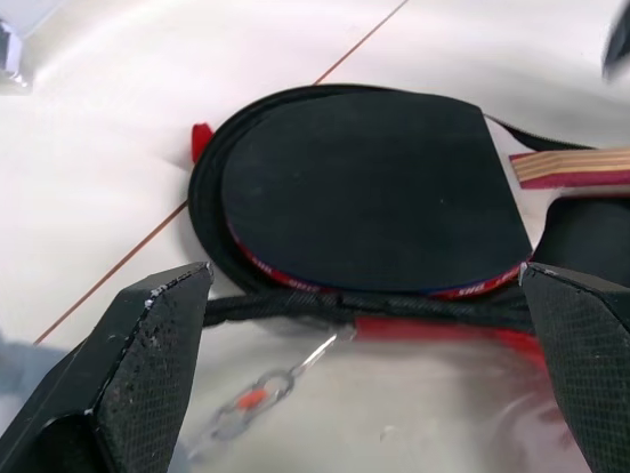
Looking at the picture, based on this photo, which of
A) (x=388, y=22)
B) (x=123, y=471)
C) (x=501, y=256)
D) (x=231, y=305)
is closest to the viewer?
(x=123, y=471)

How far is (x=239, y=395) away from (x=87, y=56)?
27.9 cm

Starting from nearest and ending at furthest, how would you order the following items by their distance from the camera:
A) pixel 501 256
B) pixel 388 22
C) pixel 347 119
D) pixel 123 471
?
pixel 123 471
pixel 501 256
pixel 347 119
pixel 388 22

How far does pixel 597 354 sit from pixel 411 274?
123 millimetres

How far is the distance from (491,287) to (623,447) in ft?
0.434

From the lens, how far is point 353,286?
18.9 cm

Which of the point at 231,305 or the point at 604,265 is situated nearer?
the point at 231,305

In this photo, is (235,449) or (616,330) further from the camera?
(235,449)

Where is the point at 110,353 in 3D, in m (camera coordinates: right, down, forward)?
(-0.029, 0.017, 0.063)

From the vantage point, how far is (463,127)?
0.255 m

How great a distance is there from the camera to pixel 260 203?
221mm

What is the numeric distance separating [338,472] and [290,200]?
0.123 m

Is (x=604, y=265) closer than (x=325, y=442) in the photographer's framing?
No

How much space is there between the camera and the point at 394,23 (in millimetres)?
353

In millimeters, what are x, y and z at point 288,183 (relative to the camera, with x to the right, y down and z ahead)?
(-14, -27, 231)

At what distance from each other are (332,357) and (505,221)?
10.7cm

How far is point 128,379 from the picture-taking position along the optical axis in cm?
6.4

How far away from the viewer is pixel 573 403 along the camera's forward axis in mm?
79

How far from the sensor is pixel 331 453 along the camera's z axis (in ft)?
0.510

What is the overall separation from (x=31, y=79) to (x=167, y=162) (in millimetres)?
137

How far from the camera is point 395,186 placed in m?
0.229

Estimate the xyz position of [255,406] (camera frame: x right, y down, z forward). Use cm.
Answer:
(-2.2, 6.2, 16.5)

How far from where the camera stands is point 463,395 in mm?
169
